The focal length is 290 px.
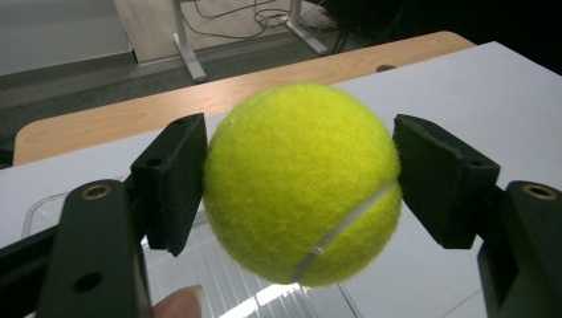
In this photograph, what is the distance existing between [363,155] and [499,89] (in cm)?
51.9

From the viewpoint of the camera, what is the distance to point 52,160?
30.8 cm

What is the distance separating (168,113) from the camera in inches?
15.72

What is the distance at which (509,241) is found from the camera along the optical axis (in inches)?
2.45

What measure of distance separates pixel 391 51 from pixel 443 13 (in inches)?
41.46

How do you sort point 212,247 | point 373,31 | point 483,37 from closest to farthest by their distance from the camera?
point 212,247 → point 483,37 → point 373,31

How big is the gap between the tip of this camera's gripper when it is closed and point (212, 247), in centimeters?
17.3

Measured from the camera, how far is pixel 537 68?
51.6 centimetres

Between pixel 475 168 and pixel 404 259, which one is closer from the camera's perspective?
pixel 475 168

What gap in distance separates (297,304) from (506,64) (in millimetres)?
570

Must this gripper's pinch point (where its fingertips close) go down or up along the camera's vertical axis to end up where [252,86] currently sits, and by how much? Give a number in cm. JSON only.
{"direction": "up", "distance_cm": 10.9}

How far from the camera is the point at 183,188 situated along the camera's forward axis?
80mm

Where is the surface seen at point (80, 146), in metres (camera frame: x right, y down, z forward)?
(-0.247, -0.016, 0.351)

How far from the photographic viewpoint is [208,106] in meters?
0.41

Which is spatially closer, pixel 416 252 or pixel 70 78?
pixel 416 252

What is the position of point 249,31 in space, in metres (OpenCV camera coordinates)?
(-0.220, -0.906, 2.027)

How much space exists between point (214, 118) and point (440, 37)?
53.7 centimetres

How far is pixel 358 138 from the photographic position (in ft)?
0.23

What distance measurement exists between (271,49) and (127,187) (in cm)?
194.3

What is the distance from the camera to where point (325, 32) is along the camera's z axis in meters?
2.07

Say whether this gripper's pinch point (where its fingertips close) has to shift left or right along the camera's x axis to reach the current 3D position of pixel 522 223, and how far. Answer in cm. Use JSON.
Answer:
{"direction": "right", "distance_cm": 4.6}

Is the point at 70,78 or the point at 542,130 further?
the point at 70,78

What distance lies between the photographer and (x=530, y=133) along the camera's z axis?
390mm

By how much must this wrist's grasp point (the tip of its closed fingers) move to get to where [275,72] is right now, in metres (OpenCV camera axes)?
(-0.015, -0.142, 0.376)

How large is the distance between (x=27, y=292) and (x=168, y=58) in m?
1.86

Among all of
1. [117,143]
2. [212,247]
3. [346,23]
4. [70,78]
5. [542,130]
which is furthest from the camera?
[346,23]

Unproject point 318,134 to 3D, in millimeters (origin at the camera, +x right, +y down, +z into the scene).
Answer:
(9, -6, 68)
